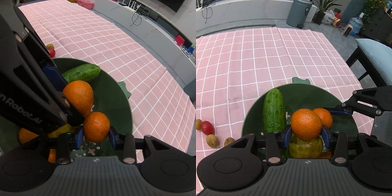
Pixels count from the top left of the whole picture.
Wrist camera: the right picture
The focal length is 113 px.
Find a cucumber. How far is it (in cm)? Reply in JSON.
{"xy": [274, 111], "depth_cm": 14.6}
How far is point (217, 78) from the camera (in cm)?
21.3
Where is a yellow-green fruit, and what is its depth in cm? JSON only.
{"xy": [305, 147], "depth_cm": 15.2}
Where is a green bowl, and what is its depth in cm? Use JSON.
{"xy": [298, 93], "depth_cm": 20.6}
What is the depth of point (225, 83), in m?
0.217
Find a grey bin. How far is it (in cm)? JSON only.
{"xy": [299, 12], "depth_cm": 105.8}
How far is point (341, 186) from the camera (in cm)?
3.7
